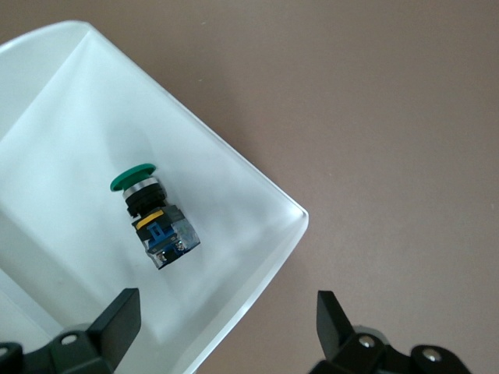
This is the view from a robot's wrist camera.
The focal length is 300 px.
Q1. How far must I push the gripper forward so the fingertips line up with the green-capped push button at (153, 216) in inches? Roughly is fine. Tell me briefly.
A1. Around 3 inches to go.

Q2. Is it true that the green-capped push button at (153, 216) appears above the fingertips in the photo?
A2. Yes.

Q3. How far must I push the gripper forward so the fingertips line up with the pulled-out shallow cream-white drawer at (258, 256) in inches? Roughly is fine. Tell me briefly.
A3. Around 4 inches to go.

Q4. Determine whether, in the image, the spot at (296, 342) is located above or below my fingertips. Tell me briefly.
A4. In the image, the spot at (296, 342) is below the fingertips.

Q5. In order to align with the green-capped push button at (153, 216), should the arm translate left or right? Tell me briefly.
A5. My answer: left.

